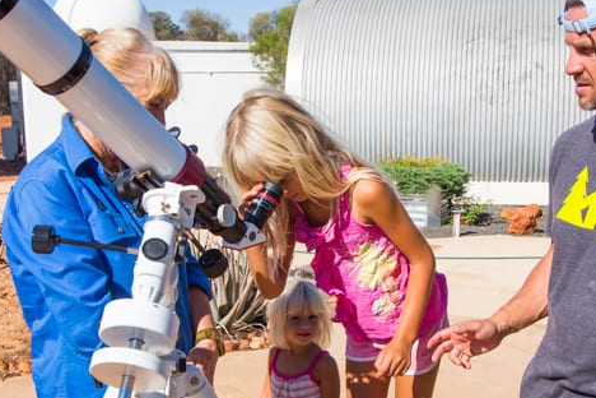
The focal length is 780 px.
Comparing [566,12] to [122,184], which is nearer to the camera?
[122,184]

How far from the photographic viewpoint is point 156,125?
1.69 m

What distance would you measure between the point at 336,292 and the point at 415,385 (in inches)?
17.5

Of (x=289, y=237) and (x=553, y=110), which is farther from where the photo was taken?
(x=553, y=110)

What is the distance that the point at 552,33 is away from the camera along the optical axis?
16.5 meters

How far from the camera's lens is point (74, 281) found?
6.09 ft

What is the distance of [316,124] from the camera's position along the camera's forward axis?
9.00 ft

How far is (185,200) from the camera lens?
1.62 meters

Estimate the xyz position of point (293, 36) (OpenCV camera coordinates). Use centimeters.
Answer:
(-10, -361, 1774)

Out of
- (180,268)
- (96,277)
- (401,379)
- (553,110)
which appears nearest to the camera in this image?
(96,277)

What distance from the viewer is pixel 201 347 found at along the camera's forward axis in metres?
2.02

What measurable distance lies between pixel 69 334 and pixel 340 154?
123 centimetres

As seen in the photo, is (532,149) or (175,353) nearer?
(175,353)

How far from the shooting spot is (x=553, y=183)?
2.31 m

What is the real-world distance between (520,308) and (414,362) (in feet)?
1.73

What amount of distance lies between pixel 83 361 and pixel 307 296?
1.34m

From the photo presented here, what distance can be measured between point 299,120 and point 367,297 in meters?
0.69

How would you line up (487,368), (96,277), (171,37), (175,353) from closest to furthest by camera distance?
1. (175,353)
2. (96,277)
3. (487,368)
4. (171,37)

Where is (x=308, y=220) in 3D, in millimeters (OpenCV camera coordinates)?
(40, 78, 2875)

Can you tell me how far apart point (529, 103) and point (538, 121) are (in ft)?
1.35

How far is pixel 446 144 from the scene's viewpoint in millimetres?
16686

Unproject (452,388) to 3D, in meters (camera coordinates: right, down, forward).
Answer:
(1.01, 1.24, 5.05)

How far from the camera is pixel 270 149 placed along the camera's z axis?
258 cm
